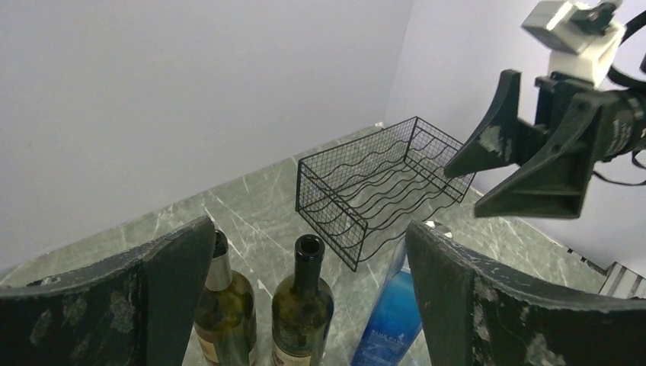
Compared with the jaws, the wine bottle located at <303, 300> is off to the left.
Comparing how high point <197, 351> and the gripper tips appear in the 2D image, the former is lower.
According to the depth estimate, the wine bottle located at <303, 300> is 0.36 meters from the camera.
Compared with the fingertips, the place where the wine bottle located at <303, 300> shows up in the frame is lower.
